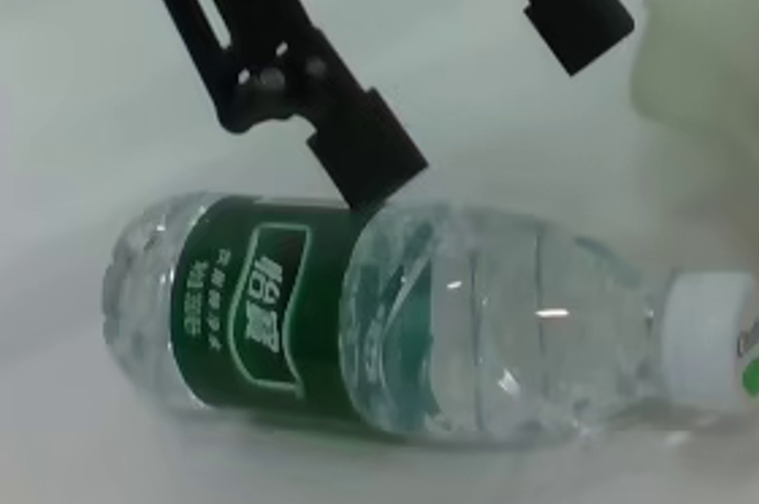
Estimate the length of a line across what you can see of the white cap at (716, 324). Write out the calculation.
Real size ≈ 3.1 cm
Edge pixels: (716, 275), (716, 413)
Size in the image = 413 - 275 = 138 px
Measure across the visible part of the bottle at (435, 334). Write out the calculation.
Real size ≈ 5.8 cm
Edge pixels: (424, 440), (450, 206)
Size in the image = √((450 - 424)² + (440 - 206)²) = 235 px
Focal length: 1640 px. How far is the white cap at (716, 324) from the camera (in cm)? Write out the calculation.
Depth = focal length · real size / size in the image = 1640 · 3.1 / 138 = 36.8 cm
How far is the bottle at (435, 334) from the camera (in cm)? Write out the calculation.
Depth = focal length · real size / size in the image = 1640 · 5.8 / 235 = 40.5 cm
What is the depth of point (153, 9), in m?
0.76
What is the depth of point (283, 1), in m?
0.34
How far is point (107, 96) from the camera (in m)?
0.68
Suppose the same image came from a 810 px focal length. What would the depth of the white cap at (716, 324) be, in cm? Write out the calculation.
Depth = focal length · real size / size in the image = 810 · 3.1 / 138 = 18.2 cm
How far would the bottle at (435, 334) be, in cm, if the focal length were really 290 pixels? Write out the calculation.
Depth = focal length · real size / size in the image = 290 · 5.8 / 235 = 7.2 cm
